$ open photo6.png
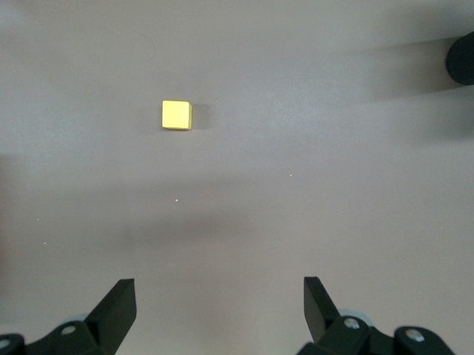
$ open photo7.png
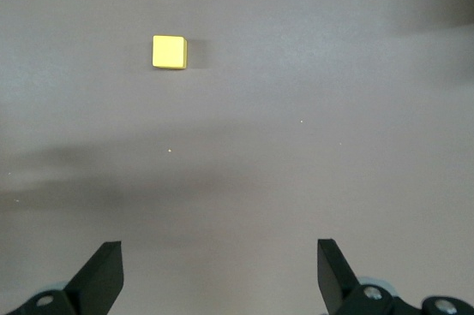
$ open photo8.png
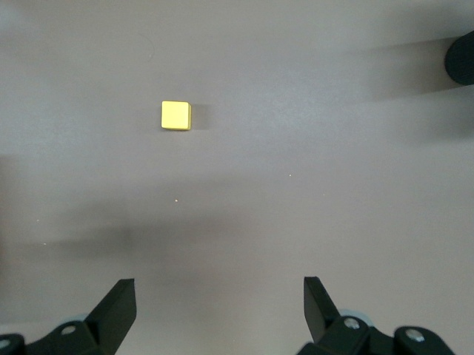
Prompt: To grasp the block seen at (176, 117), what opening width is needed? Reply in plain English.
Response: The physical width of the block seen at (176, 117) comes out to 5.7cm.

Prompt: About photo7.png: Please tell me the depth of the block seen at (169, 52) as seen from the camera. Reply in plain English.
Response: Along the camera's viewing axis, the block seen at (169, 52) is 54.1cm out.

